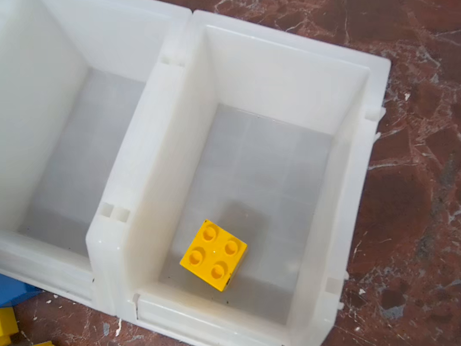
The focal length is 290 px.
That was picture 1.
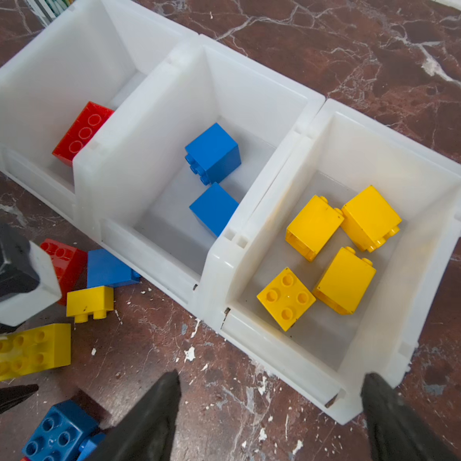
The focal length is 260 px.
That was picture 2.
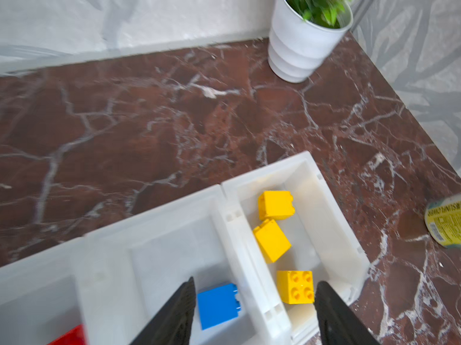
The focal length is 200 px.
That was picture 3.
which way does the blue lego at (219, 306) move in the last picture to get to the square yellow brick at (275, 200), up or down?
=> up
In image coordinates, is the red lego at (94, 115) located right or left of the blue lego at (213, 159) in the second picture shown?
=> left
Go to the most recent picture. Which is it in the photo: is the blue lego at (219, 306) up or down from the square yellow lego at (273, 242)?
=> down
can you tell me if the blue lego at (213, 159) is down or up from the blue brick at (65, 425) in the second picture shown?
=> up
